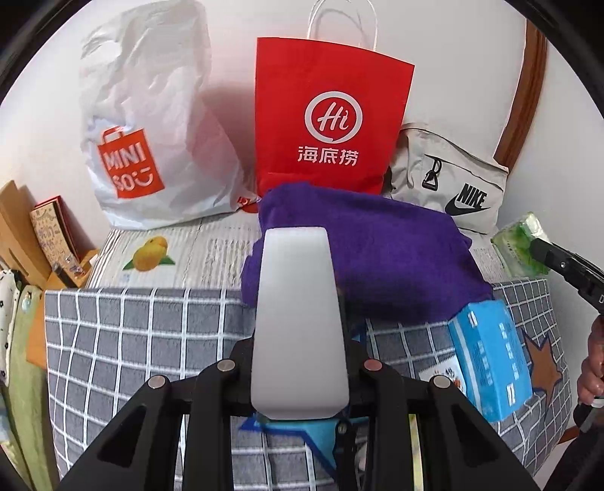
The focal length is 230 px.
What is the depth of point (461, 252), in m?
0.327
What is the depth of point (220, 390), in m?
0.063
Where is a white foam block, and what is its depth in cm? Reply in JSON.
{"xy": [298, 320], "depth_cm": 7.7}
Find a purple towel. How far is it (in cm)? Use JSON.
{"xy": [362, 249], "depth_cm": 32.5}
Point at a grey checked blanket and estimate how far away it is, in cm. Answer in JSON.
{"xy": [132, 339], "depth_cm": 20.2}
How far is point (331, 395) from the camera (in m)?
0.061
